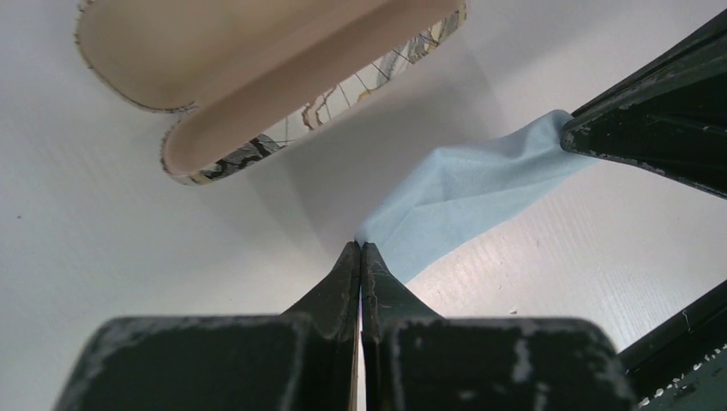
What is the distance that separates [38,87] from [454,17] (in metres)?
0.20

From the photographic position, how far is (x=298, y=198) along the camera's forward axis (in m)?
0.21

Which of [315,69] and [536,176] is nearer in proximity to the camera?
[536,176]

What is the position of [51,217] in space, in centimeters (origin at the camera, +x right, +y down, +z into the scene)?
(-16.0, 0.4, 18.6)

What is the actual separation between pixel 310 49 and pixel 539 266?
18.9 cm

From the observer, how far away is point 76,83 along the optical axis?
7.22 inches

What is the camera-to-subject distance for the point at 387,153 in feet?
0.70

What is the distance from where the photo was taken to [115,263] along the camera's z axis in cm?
19.3

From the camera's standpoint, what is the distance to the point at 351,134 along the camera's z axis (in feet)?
0.68

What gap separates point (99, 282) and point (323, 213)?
4.82 inches

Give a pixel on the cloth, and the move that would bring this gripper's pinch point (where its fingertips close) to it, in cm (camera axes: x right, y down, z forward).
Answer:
(467, 193), offset (4.6, -2.4, 1.2)

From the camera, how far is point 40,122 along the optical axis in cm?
18.2

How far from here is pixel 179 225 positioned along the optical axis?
19.7 centimetres

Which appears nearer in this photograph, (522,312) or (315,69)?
(315,69)

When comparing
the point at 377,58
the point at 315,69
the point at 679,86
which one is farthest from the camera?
the point at 315,69

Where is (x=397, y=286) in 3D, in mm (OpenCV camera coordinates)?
(8, 20, 97)

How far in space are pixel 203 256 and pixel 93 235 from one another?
0.06m

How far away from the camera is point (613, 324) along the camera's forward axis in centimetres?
24.8

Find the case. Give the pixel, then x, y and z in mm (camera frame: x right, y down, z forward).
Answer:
(258, 77), at (-55, -67, 187)
